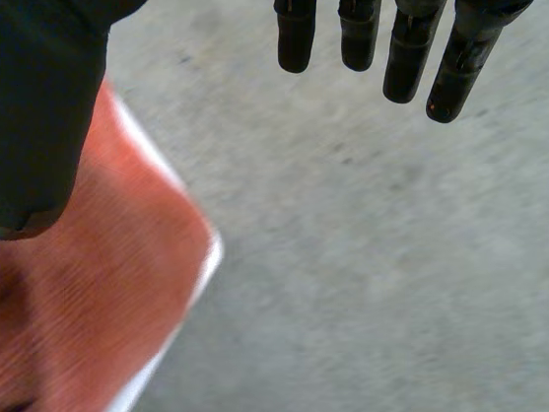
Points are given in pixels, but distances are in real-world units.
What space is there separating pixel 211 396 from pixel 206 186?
36.1cm

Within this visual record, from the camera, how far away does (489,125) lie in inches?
19.33

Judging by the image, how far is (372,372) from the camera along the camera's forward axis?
0.602 m

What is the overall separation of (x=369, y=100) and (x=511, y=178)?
0.216 m

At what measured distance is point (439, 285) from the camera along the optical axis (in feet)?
1.814

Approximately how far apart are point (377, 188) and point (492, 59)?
210 millimetres

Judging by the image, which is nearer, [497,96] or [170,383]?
[497,96]

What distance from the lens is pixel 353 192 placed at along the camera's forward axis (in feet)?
1.745

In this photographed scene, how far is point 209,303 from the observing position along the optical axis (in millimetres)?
603

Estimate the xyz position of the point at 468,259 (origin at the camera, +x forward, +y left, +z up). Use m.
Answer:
(0.539, -0.273, -0.076)

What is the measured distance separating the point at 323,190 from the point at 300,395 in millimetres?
344

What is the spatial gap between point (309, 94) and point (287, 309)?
1.032ft

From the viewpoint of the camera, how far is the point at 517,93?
47.8 cm

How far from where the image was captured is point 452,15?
18.29 inches

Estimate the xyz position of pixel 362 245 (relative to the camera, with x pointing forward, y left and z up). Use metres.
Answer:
(0.550, -0.125, -0.057)

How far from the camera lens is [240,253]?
574 mm

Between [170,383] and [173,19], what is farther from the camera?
[170,383]

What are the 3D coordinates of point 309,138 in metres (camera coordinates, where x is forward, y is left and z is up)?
(0.519, -0.047, 0.090)

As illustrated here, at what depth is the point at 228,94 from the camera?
0.517m

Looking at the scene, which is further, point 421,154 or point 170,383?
point 170,383

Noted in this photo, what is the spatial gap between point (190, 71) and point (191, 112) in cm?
5.3
